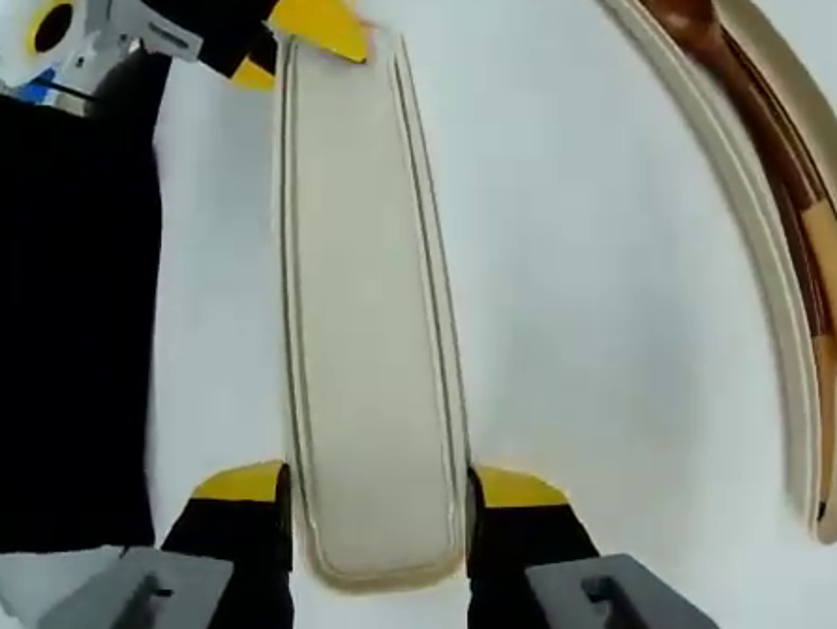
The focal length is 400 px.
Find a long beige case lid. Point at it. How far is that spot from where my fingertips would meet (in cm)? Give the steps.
Where the fingertips would meet: pixel (404, 455), depth ≈ 12.8 cm
Long beige case lid: pixel (378, 434), depth ≈ 12.0 cm
Ahead = object depth − fingertip depth = 12.0 − 12.8 = -0.8 cm
Right of the fingertips ≈ -0.9 cm
Down from the fingertips ≈ -1.1 cm
Straight-line distance = √(ahead² + right² + down²) = √((-0.8)² + (-0.9)² + (-1.1)²) = 1.6 cm
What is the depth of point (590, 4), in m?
0.115
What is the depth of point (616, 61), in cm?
10.9
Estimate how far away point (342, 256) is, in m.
0.134
